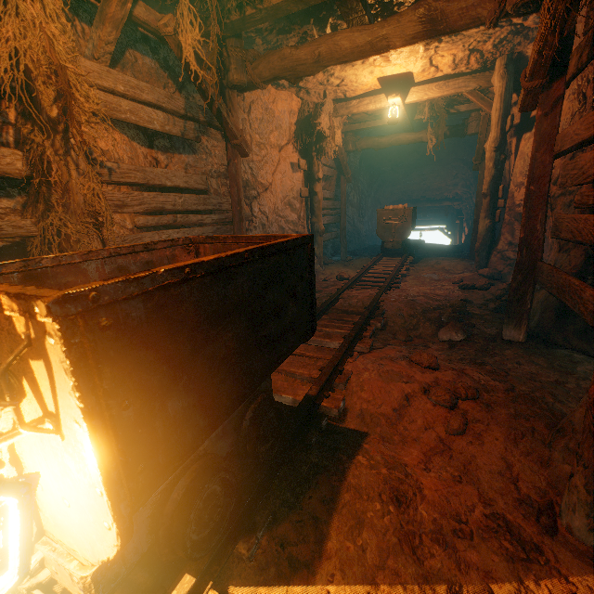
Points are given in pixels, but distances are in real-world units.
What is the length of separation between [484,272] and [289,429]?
6345mm

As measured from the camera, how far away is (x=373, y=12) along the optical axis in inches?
162

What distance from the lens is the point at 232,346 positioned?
1.23 m

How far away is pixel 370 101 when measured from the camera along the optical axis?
7.29 m

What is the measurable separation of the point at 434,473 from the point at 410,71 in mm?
7598

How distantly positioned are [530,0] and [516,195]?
12.4 ft

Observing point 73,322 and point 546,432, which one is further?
point 546,432

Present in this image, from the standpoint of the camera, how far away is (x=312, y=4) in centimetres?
364

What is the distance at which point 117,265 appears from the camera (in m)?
1.75

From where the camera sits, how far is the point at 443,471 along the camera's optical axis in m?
2.05

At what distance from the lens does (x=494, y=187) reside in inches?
251

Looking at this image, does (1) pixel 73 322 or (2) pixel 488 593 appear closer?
(1) pixel 73 322

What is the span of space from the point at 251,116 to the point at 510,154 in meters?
6.06

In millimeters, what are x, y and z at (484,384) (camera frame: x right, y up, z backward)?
(1785, -837, -2834)

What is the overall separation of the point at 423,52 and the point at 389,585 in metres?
7.30

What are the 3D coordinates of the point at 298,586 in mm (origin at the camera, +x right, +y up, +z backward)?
(6, -1347, -1384)

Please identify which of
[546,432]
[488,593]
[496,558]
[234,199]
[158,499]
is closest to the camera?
[158,499]

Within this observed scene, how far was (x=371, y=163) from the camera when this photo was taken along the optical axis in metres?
14.8

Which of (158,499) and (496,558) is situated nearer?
(158,499)

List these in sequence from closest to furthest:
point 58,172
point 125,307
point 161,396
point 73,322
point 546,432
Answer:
point 73,322 → point 125,307 → point 161,396 → point 546,432 → point 58,172

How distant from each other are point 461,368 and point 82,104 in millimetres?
4444

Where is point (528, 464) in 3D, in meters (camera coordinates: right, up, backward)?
(1.59, -1.15, -2.04)

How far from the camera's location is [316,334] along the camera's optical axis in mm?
3910
